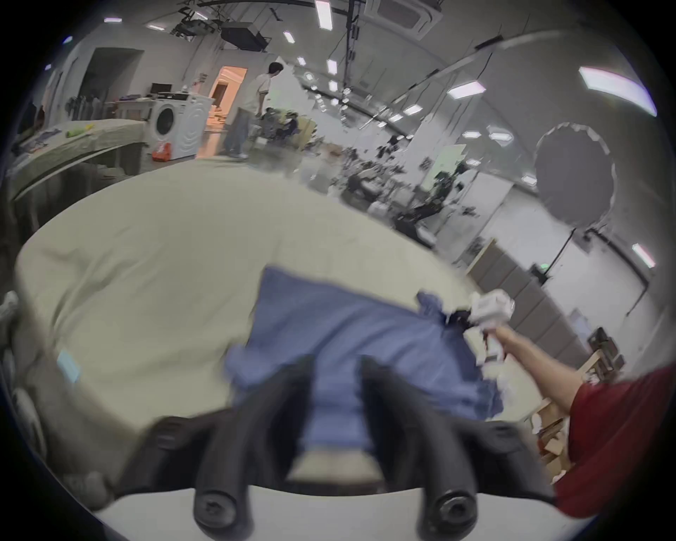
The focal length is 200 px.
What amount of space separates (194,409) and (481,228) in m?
3.38

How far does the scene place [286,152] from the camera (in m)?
5.19

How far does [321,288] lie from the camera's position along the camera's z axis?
41.5 centimetres

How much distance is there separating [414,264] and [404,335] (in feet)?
1.76

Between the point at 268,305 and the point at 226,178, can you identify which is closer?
the point at 268,305

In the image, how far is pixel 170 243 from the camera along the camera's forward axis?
0.30m

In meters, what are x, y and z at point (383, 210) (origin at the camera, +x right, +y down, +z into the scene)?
(0.848, -1.126, 3.527)

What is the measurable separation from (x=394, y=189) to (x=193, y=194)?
4226 millimetres

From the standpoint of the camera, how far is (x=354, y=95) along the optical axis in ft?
18.31

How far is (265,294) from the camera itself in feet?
1.08

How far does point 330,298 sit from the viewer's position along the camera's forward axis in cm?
39.9

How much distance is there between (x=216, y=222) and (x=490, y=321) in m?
0.74

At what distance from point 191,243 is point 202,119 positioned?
108.01 inches

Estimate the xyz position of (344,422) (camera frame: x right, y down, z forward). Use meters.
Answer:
(0.009, 0.198, 0.213)

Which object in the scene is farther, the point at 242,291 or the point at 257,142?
the point at 257,142

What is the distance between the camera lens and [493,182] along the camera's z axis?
2.39 metres

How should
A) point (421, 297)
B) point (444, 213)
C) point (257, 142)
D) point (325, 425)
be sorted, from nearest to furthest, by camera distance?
1. point (325, 425)
2. point (421, 297)
3. point (444, 213)
4. point (257, 142)

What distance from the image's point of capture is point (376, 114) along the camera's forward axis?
584.8cm

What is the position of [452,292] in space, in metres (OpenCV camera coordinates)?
(0.552, 0.102, 0.862)

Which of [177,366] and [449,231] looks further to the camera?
[449,231]

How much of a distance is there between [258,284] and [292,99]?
315.60 inches

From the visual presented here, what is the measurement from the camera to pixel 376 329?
0.38m

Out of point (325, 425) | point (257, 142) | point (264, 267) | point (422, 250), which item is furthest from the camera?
point (257, 142)
